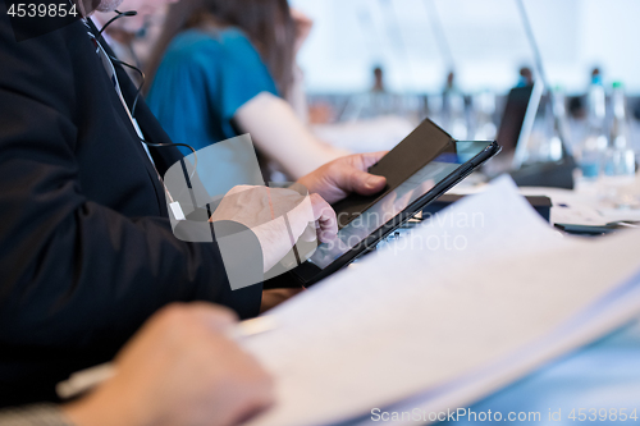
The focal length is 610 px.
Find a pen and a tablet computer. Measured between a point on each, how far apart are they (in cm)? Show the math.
Pen: pixel (109, 370), depth ≈ 34.7 cm
Tablet computer: pixel (400, 196), depth ≈ 59.2 cm
Difference across the image ≈ 22.4 cm
Depth difference = 59.2 - 34.7 = 24.5 cm
Total distance = √(difference across the image² + depth difference²) = √(22.4² + 24.5²) = 33.2 cm
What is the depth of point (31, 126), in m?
0.465
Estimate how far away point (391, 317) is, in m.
0.367
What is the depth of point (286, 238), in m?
0.584
